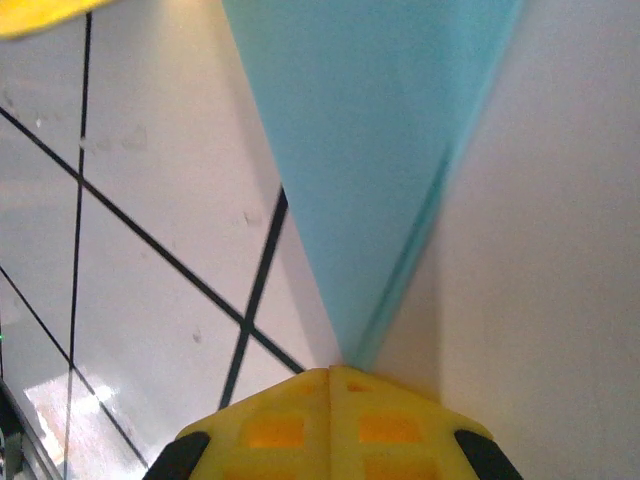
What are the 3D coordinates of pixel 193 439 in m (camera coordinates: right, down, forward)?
(-0.020, 0.031, 0.062)

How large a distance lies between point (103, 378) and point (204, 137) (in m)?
0.131

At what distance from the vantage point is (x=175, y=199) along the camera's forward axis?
12.0cm

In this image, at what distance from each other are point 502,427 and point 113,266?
0.140 m

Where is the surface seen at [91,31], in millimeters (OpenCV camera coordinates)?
(-77, -71, 131)

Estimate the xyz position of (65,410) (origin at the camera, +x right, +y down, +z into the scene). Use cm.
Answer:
(-14.0, 9.2, 21.5)

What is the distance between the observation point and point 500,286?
6.8 centimetres

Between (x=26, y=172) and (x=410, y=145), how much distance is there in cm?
19.5

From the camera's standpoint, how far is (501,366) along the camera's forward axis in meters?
0.071

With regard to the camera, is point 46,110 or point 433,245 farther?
point 46,110

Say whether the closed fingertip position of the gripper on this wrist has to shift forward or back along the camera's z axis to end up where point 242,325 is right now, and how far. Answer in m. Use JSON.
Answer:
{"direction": "forward", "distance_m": 0.018}

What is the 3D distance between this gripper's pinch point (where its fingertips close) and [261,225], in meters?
0.043

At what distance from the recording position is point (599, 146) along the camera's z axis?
57mm

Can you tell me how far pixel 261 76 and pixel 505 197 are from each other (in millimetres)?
60

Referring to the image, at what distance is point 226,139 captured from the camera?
102 mm

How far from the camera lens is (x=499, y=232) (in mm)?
67

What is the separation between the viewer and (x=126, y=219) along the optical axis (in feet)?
0.457

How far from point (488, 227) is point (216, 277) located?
7.6 cm

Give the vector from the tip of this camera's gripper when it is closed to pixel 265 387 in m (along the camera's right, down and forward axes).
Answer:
(-0.017, 0.006, 0.017)

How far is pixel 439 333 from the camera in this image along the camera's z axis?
77 mm

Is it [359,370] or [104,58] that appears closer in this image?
[359,370]

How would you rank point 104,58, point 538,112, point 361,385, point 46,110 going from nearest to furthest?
point 538,112 → point 361,385 → point 104,58 → point 46,110

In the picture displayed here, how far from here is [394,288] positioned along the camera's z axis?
81 millimetres

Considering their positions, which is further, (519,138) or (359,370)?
(359,370)

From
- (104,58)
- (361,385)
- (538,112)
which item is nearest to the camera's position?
(538,112)

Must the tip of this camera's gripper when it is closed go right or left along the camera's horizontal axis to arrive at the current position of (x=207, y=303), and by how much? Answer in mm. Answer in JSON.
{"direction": "left", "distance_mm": 36}

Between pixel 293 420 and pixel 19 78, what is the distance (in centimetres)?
19.5
